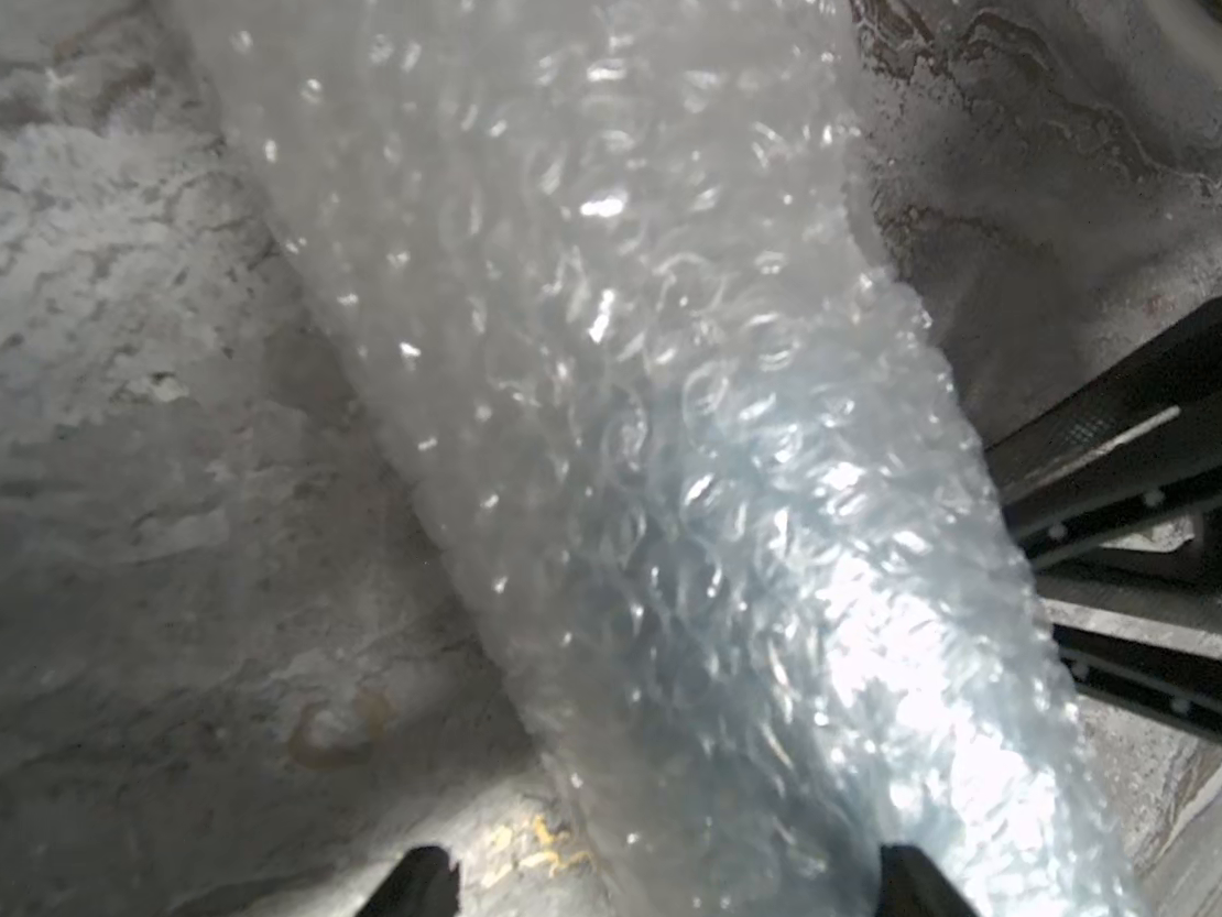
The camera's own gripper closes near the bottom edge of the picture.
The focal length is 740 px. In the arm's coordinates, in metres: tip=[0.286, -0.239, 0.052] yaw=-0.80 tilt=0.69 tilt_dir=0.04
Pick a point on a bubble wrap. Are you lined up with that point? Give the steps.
Bubble wrap: pixel (526, 54)
Going straight down, the gripper lands at: (563, 801)
Error right in the picture: about -0.023 m
Error up in the picture: about 0.094 m
Picture right, in the arm's axes = (cos(yaw), sin(yaw)) = (cos(-0.80), sin(-0.80)) = (0.697, -0.717)
Picture up, in the arm's axes = (-sin(yaw), cos(yaw)) = (0.717, 0.697)
Move = error right * picture right + error up * picture up = -0.023 * (0.697, -0.717) + 0.094 * (0.717, 0.697) = (0.051, 0.082) m
Target = tip + move = (0.286, -0.239) + (0.051, 0.082) = (0.337, -0.157) m
Length of the move = sqrt(0.051^2 + 0.082^2) = 0.097 m
Lined up (within 0.02 m)? 0.097 >= 0.02, so no
